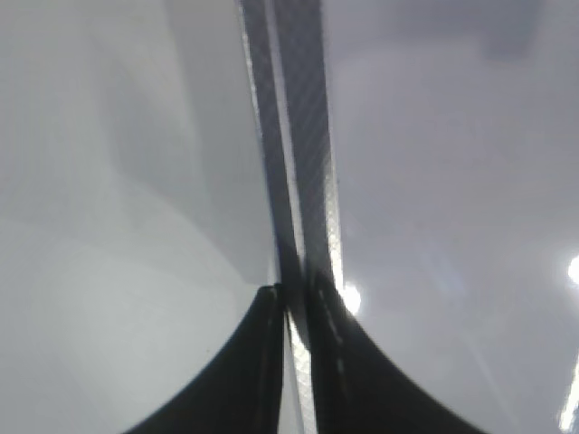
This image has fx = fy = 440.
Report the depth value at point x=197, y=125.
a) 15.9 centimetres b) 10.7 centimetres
b
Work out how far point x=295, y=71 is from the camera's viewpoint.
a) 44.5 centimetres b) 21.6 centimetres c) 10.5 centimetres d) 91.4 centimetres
c
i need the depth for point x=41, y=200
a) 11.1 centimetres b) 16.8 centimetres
a
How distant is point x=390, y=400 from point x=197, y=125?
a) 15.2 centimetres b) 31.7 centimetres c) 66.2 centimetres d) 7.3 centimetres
d
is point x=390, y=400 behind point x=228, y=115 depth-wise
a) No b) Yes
a
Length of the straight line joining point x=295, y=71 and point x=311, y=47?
0.7 centimetres
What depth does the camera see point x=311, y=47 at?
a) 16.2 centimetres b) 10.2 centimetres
b
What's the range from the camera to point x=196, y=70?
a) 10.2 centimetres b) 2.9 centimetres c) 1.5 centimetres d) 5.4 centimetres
a
